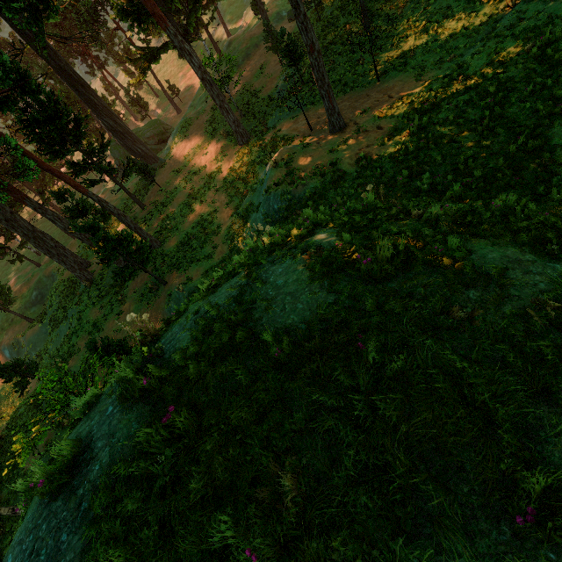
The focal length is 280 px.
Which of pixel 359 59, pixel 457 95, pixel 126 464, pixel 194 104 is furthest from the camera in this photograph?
pixel 194 104

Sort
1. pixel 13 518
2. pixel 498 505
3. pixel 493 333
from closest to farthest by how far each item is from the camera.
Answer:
pixel 498 505
pixel 493 333
pixel 13 518

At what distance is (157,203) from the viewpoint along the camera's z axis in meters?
26.8

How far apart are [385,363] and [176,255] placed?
64.8ft

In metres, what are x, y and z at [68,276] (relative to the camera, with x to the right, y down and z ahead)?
(-21.04, -0.48, 27.88)

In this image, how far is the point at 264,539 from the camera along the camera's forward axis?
2.18 metres

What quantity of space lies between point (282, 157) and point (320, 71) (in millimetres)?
4175

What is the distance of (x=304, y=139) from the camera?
1691 cm

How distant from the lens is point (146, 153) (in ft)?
96.1

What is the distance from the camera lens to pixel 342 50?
779 inches

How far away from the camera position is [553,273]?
3520 mm

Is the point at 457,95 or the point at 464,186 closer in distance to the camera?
the point at 464,186

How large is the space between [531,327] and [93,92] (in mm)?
34124

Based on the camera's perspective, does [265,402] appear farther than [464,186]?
No

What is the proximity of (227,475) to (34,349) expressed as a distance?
32.9m

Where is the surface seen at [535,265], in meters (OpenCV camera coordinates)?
(3.35, -0.20, 3.70)

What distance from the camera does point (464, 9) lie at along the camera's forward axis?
13914 millimetres

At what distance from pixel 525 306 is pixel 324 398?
7.92ft

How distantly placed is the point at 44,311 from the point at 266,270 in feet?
104

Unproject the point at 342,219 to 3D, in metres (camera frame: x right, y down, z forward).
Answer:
(1.56, -1.54, 7.09)

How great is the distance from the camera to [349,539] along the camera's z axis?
6.61 ft

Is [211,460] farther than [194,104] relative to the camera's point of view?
No

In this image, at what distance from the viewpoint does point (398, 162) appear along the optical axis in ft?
35.1
